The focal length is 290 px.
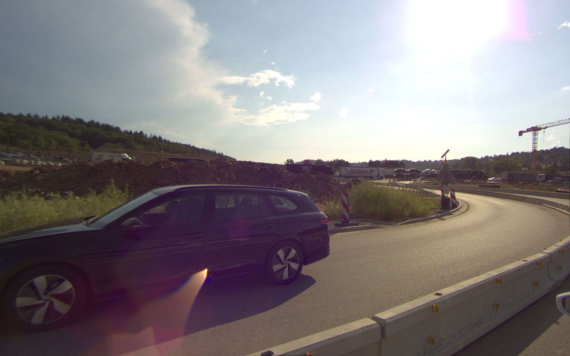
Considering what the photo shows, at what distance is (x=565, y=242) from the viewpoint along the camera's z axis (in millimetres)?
5535

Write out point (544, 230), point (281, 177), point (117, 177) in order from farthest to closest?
point (281, 177) > point (117, 177) > point (544, 230)

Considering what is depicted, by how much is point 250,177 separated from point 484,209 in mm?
14106

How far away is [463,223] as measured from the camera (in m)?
11.3

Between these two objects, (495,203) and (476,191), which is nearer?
(495,203)

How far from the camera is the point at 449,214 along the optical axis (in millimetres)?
14360

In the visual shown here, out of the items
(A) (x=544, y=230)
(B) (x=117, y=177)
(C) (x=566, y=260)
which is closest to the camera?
(C) (x=566, y=260)

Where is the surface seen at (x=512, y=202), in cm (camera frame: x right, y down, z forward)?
(1706, 160, 2211)

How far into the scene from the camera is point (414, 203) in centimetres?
1312

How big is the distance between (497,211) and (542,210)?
9.88 feet

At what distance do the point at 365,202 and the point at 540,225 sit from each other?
252 inches

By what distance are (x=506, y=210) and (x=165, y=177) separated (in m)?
19.4

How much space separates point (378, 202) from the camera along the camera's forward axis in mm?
13125

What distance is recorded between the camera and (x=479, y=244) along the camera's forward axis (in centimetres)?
728

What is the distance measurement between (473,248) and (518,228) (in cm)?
470

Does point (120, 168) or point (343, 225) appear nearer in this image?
point (343, 225)

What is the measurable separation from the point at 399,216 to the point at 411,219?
0.70m

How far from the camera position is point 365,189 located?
13.3 metres

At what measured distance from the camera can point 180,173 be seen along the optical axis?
17.4 m

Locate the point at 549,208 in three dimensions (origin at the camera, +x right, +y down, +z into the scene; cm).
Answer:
(1585, 165, 1765)

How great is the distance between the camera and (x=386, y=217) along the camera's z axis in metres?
12.9

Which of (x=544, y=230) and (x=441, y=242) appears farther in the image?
(x=544, y=230)

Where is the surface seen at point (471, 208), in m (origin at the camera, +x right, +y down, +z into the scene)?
(11.10, 1.63, 17.59)
